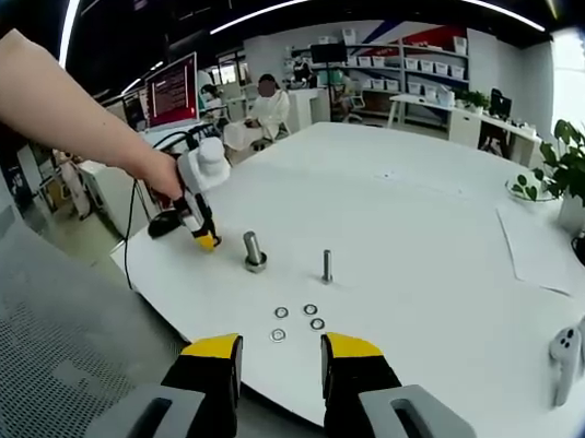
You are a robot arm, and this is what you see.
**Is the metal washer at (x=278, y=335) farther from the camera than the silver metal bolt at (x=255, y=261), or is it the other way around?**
silver metal bolt

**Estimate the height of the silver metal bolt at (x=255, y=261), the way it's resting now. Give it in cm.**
6

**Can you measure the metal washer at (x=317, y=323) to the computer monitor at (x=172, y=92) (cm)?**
82

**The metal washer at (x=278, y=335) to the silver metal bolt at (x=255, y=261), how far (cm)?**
13

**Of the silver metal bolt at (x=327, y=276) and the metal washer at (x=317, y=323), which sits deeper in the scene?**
silver metal bolt

